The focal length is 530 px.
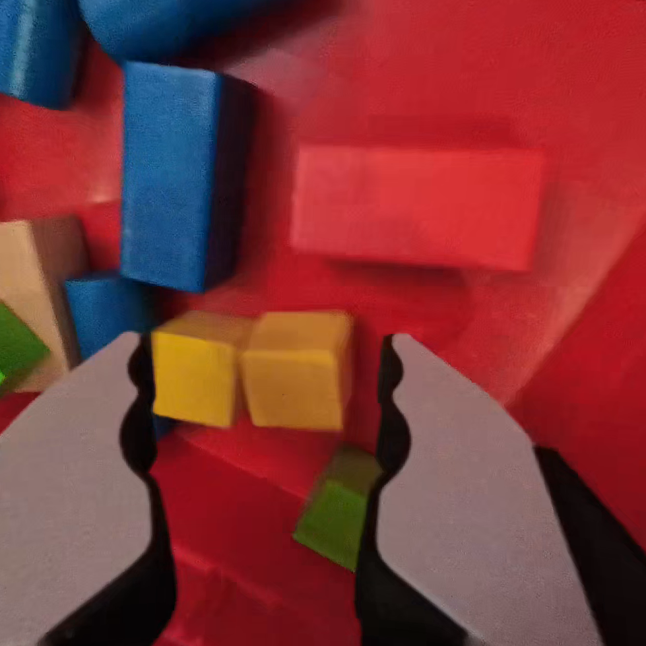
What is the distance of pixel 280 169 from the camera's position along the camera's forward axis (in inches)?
6.96

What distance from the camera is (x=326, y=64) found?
0.165 meters

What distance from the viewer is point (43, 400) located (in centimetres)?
9.5

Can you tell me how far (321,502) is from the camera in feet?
0.575

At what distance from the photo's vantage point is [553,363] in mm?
179

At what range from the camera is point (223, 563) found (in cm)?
17.0

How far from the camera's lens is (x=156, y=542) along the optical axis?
0.068 m

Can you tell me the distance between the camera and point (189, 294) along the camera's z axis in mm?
194

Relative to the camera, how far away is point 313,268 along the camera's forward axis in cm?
18.5
